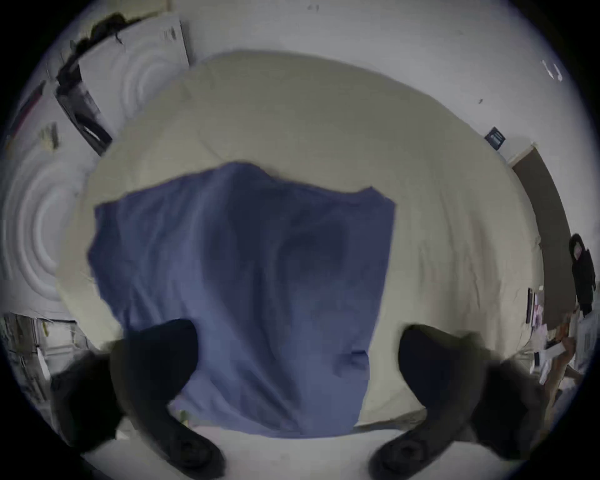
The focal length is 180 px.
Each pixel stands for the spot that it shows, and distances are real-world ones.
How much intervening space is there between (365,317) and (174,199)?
32.1cm

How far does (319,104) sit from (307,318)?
42.8 centimetres

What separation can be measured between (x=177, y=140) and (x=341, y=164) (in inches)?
12.45

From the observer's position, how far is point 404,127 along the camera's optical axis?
13.69 inches

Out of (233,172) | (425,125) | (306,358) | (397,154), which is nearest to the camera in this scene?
(306,358)

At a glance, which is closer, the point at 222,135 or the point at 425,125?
the point at 222,135

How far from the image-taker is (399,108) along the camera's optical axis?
1.272 feet

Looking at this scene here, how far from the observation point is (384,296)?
0.216 m

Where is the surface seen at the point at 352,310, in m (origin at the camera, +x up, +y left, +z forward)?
(-0.089, -0.066, 0.208)

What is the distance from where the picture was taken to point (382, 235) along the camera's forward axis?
240 mm

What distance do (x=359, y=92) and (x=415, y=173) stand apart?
1.052 feet

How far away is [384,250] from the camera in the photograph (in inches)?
9.21

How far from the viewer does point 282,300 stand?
203 mm

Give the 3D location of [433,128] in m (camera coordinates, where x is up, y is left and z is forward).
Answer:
(0.360, -0.427, 0.387)

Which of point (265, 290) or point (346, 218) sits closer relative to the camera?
point (265, 290)

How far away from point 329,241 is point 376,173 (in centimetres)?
15.6

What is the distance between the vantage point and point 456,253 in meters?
0.251

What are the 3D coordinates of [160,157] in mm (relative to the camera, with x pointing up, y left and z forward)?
(158, 264, 242)

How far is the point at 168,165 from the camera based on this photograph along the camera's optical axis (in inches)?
9.37

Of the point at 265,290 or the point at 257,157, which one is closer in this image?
the point at 265,290

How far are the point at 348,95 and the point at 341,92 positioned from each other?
21 millimetres

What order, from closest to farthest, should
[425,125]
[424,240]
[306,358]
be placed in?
[306,358], [424,240], [425,125]

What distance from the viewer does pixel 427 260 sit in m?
0.238
